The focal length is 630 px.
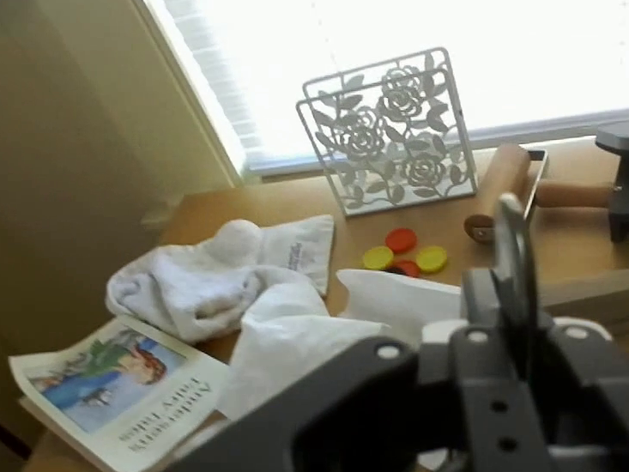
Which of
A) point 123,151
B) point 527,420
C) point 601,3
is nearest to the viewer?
point 527,420

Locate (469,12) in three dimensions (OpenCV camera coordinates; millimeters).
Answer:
(170, -245, 670)

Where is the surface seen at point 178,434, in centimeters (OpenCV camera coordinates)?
(-11.1, 16.5, 54.3)

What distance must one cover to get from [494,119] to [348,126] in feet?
0.686

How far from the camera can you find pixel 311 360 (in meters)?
0.532

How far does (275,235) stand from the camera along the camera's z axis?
74.3 centimetres

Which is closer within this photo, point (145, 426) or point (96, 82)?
point (145, 426)

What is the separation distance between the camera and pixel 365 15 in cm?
70.8

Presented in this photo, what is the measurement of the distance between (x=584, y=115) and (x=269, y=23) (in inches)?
15.22

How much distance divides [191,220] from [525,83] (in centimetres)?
45.8

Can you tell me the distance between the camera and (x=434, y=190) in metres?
0.689

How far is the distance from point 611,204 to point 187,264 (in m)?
0.453

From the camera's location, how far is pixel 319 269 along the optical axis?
67.6cm

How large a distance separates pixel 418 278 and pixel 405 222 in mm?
94

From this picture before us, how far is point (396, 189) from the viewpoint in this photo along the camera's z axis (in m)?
0.698

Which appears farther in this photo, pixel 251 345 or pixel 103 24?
pixel 103 24

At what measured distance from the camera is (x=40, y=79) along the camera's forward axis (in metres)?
0.884

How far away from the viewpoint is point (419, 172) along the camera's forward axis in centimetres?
67.7

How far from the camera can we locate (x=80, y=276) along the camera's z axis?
1.182 meters

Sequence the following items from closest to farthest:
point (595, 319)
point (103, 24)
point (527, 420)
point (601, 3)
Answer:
point (527, 420) → point (595, 319) → point (601, 3) → point (103, 24)

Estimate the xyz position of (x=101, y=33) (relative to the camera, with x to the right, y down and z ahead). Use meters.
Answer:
(-0.258, -0.249, 0.801)

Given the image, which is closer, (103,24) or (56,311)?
(103,24)

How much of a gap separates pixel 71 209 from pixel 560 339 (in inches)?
40.79
